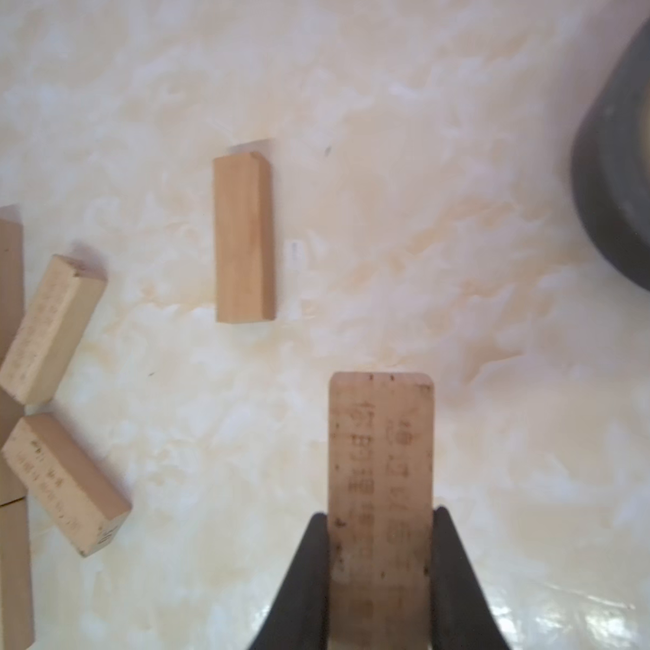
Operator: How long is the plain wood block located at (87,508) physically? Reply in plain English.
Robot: At its longest, the plain wood block located at (87,508) measures roughly 0.078 m.
